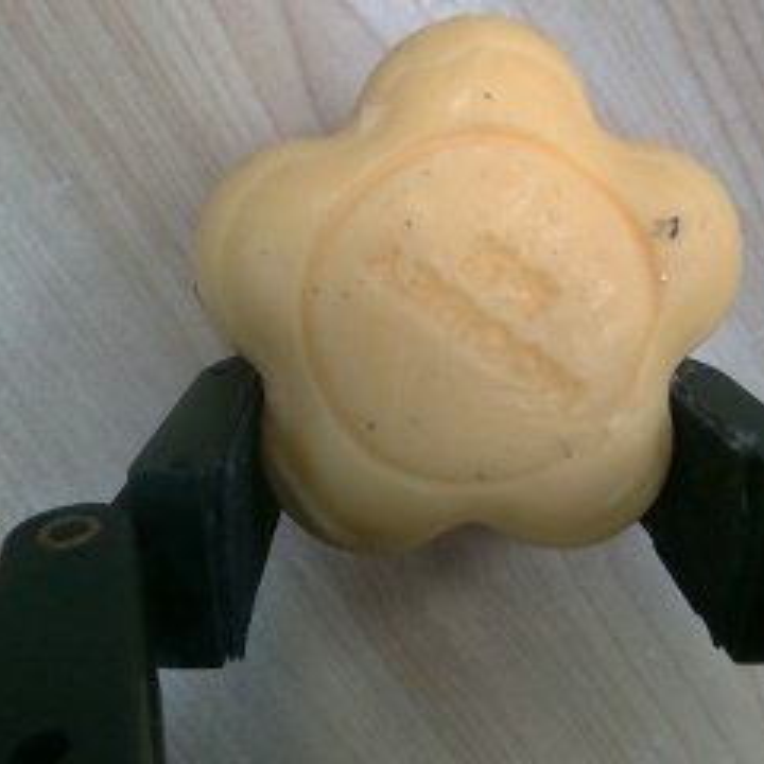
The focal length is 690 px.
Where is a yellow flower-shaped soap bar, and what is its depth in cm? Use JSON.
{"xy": [466, 259], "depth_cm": 6.8}
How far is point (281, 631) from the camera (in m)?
0.12
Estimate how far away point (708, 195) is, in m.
0.07
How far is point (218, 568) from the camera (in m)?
0.07
